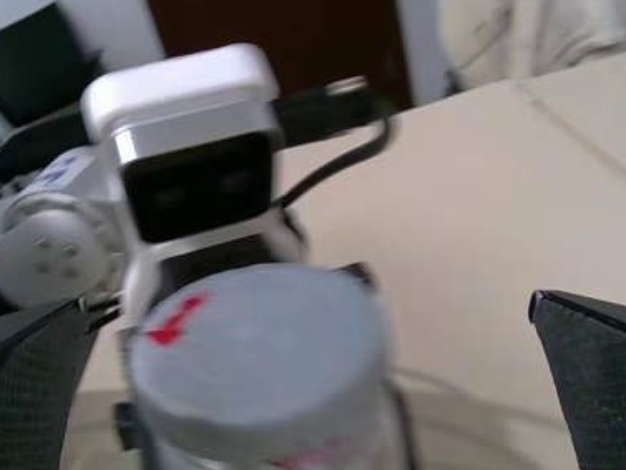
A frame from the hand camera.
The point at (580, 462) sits 9 cm from the camera.
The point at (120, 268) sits 26 cm from the camera.
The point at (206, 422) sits 10 cm from the camera.
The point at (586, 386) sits 9 cm from the camera.
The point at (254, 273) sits 13 cm from the camera.
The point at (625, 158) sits 50 cm from the camera.
